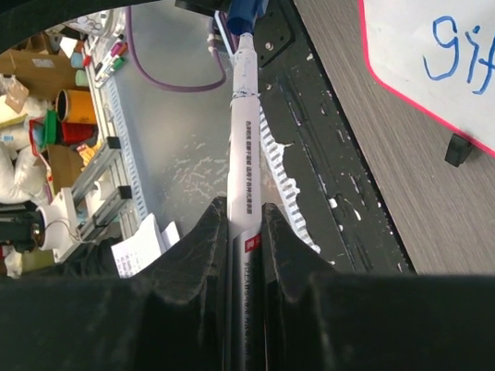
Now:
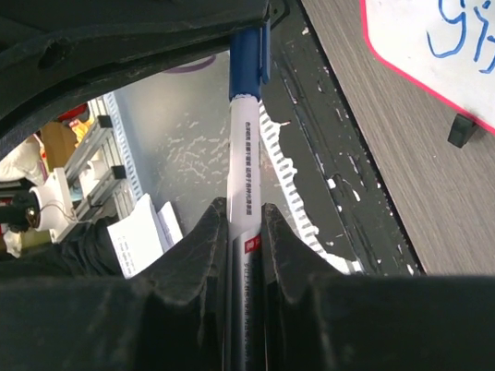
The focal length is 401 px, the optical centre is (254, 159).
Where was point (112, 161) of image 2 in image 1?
[118, 182]
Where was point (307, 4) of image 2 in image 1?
[312, 32]
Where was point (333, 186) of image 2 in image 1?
[335, 206]
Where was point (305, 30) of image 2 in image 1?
[309, 56]
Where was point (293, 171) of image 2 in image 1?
[296, 190]
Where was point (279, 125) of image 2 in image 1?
[283, 147]
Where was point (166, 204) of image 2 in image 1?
[171, 224]
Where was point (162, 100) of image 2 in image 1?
[171, 122]
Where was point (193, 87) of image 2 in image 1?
[201, 110]
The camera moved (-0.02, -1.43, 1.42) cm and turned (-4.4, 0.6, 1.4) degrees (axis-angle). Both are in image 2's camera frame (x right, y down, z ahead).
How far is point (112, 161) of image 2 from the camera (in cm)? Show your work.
Same point in image 1: (118, 182)
Lens distortion: small
Corrected for the turn = (118, 182) rotated by (4.4, -0.6, -1.4) degrees = (114, 155)
Disparity in y = 155 - 161 = -6 px, too small to triangulate
Estimated depth: about 85.7 cm
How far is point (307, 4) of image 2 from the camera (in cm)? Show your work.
Same point in image 1: (312, 32)
Lens distortion: small
Corrected for the turn = (312, 32) rotated by (4.4, -0.6, -1.4) degrees = (306, -4)
Disparity in y = -4 - 4 = -8 px, too small to triangulate
Estimated depth: about 46.0 cm
